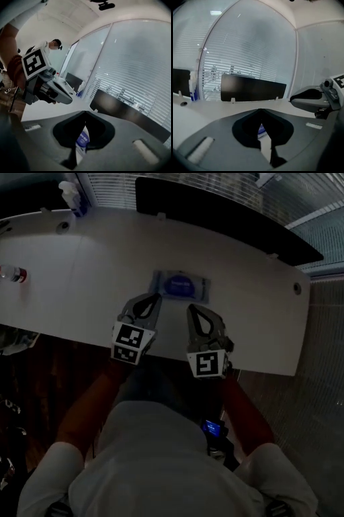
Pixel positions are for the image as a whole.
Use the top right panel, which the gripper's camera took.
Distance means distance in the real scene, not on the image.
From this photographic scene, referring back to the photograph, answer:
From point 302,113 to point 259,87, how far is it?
52.9cm

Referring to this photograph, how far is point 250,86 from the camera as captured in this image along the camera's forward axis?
0.437m

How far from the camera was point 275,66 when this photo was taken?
0.529m

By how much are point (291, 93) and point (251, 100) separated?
0.701 m

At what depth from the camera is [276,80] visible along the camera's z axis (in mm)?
583

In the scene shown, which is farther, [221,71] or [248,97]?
[248,97]

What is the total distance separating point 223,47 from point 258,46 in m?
0.298

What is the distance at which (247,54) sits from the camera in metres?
0.383

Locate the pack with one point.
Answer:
(261,128)

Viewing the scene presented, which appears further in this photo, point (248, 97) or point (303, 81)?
point (303, 81)

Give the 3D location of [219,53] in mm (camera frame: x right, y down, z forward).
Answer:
(-302, -243, 293)

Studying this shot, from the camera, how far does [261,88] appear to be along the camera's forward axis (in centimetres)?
48.9

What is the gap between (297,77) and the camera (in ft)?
2.275

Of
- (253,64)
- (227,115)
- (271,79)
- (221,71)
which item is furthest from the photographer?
(271,79)

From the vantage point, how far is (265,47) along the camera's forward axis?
0.429 meters

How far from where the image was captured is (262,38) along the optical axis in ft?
1.274

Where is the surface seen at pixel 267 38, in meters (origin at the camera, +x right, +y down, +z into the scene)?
(0.085, -0.492, 0.407)

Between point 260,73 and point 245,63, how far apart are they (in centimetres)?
16.3
